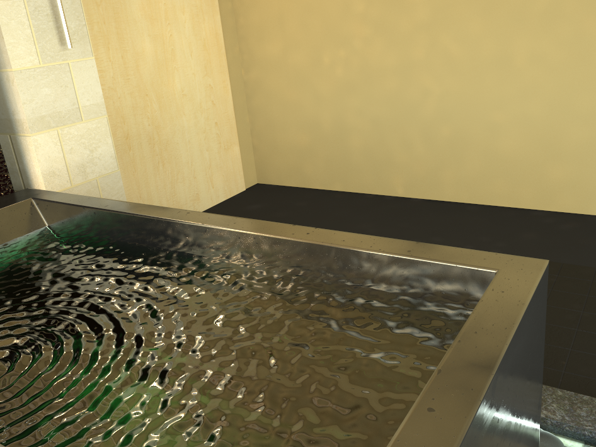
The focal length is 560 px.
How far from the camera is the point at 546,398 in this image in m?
1.84

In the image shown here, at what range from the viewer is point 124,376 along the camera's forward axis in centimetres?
126

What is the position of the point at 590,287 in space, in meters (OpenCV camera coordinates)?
(1.37, 0.30, 2.61)

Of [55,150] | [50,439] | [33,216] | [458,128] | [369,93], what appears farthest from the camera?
[369,93]

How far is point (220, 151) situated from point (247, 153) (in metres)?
0.35

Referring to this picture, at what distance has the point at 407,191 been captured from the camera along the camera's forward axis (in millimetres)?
4036

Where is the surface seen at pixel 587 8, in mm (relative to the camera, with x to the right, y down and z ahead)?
(1589, -1181, 3023)

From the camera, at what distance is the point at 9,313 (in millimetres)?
1601

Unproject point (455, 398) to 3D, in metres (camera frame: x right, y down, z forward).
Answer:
(0.25, 0.28, 0.90)

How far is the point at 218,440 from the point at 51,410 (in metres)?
0.39

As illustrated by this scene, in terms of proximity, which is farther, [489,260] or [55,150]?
[55,150]

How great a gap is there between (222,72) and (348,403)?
11.7 ft

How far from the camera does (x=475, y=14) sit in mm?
3349

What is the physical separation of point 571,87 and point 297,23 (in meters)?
1.91

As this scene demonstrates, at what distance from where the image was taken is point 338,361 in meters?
1.22

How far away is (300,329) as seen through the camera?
136 centimetres

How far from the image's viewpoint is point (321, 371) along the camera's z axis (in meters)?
1.19

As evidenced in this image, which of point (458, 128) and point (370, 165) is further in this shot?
point (370, 165)

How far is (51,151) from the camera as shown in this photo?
2815 mm

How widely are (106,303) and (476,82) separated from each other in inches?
109

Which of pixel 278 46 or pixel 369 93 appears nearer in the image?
pixel 369 93

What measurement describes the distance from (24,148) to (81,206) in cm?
91

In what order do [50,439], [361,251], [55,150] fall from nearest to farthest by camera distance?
[50,439] < [361,251] < [55,150]
